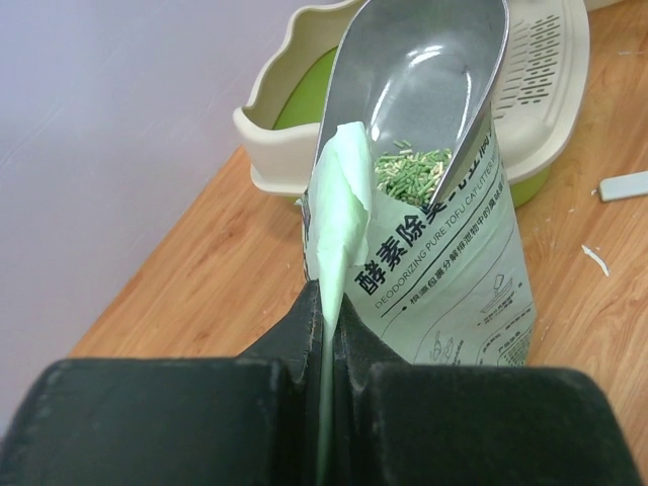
**Question:** I'd like to know the distance between the spot at <394, 52> and the spot at <506, 190>. Report lengths in cm. A rough figure will do. Digits only.
**Answer:** 9

**Question:** Are the camera and the spot at <556, 339> separated by more than 60 cm?
**Answer:** nope

**Question:** Of the two, the spot at <506, 190> and the spot at <128, 111>, which is closest to the camera?
**Answer:** spot at <506, 190>

**Question:** Determine whether the spot at <394, 52> is located at a distance greater than 10 cm from the camera.
**Answer:** yep

